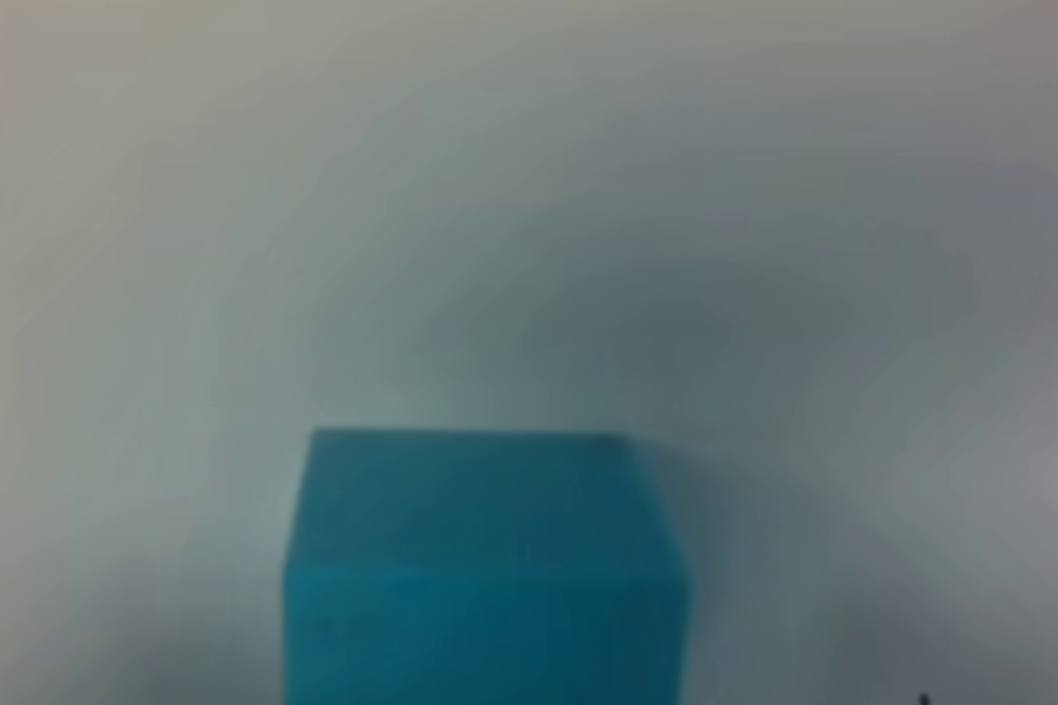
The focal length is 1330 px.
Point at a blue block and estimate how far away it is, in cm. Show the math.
Location: (484, 587)
Edge pixels: (286, 667), (679, 667)
Size in pixels = 679 − 286 = 393 px
True size ≈ 3.9 cm
Depth = focal length × true size / size in pixels = 1330 × 3.9 / 393 = 13.2 cm
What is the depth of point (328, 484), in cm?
14.9
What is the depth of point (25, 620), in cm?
17.3
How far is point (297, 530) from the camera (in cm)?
13.6
